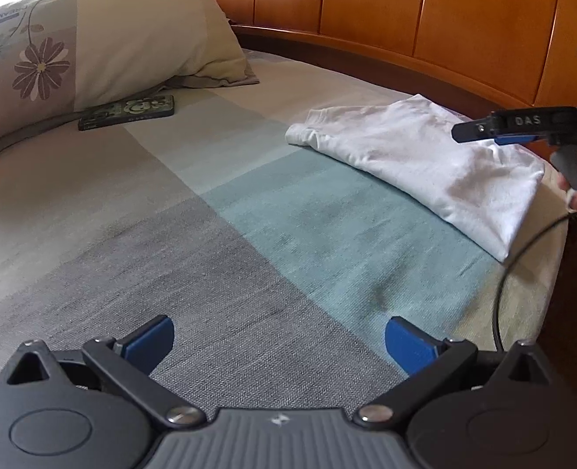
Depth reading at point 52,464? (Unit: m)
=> 0.035
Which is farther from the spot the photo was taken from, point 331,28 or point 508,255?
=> point 331,28
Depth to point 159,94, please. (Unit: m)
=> 0.514
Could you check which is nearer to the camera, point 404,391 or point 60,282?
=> point 404,391
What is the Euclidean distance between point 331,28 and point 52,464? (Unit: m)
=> 0.829
